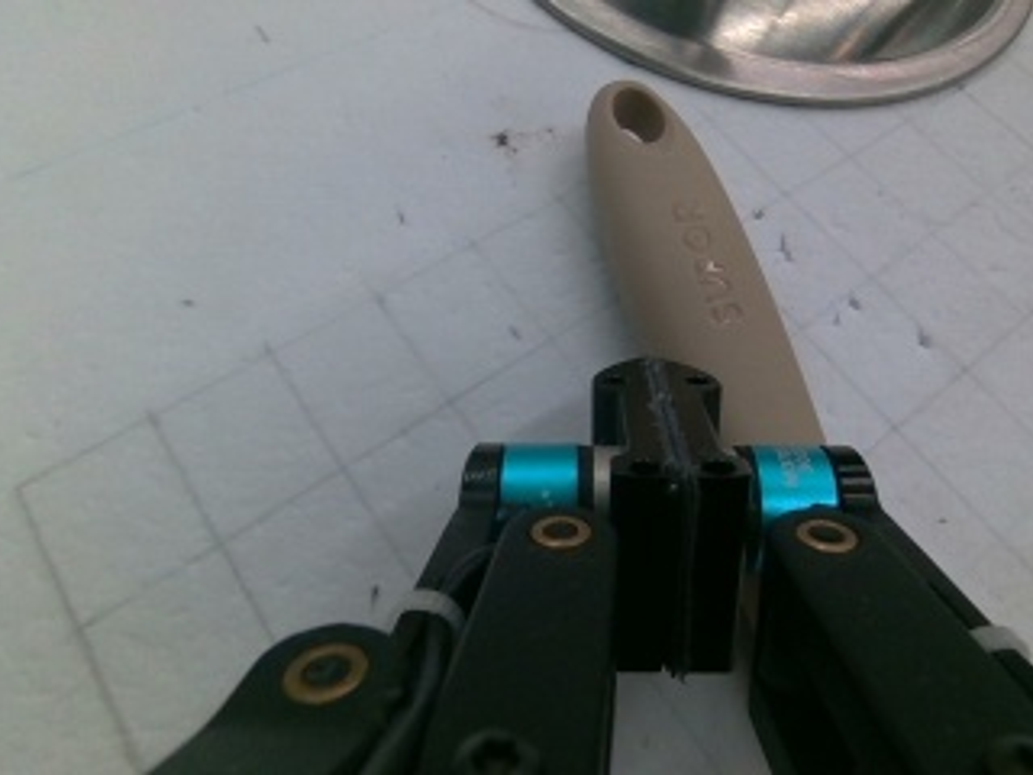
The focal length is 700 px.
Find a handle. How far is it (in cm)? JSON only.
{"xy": [698, 298], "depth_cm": 9.9}
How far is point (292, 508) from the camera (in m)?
0.10
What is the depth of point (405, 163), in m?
0.14
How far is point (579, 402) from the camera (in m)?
0.12
